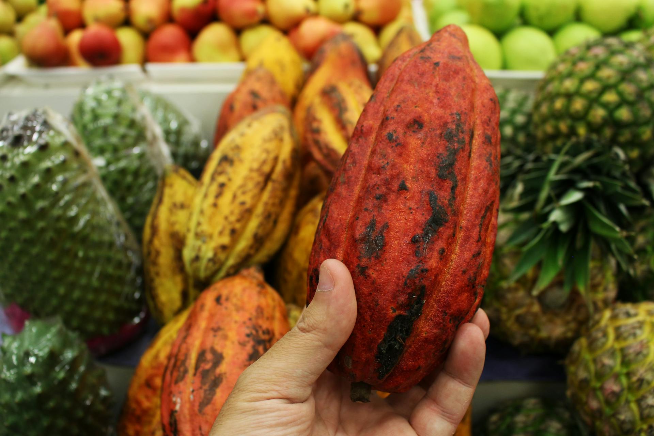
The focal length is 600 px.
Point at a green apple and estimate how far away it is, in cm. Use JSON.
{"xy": [528, 49], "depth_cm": 76.5}
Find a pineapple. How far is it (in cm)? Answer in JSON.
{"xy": [561, 244], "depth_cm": 49.9}
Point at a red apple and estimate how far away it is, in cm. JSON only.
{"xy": [312, 34], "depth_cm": 77.1}
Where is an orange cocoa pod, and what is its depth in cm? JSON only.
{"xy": [415, 214], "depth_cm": 33.0}
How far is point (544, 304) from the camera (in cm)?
53.4
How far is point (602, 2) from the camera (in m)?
0.754
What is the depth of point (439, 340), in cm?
34.1
